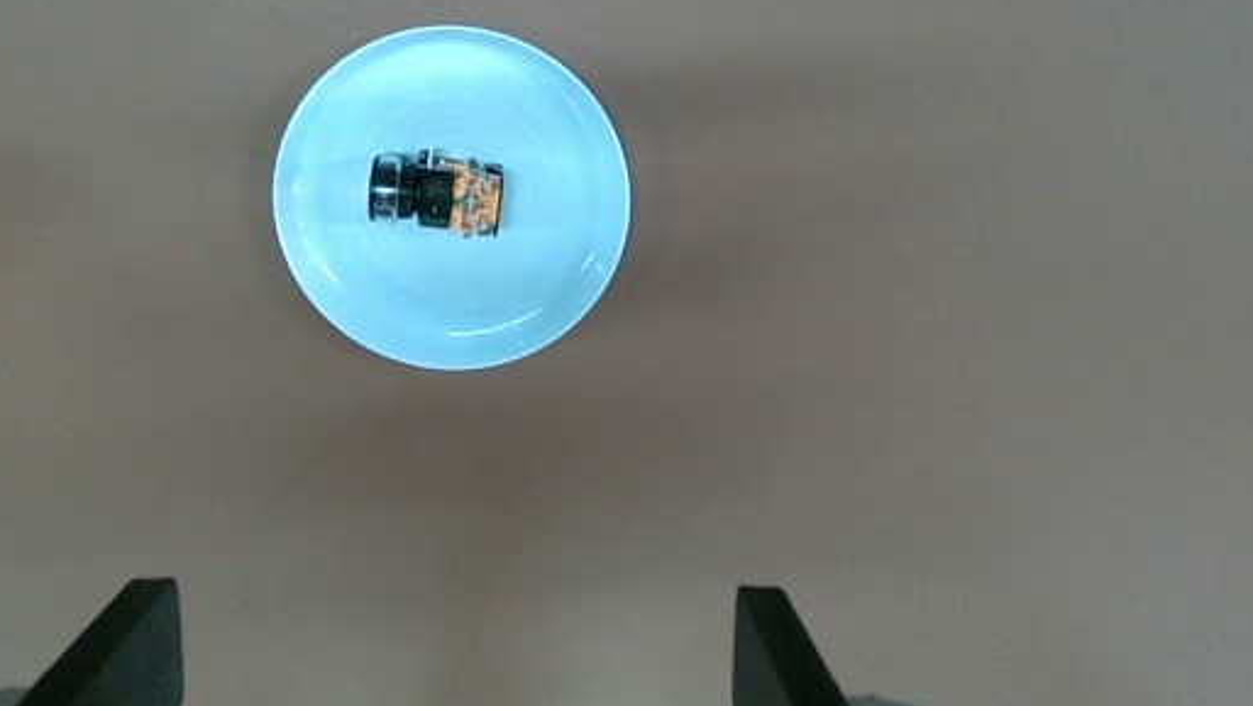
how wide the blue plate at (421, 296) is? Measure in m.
About 0.184 meters across.
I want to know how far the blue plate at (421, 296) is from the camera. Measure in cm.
That's 52.0 centimeters.
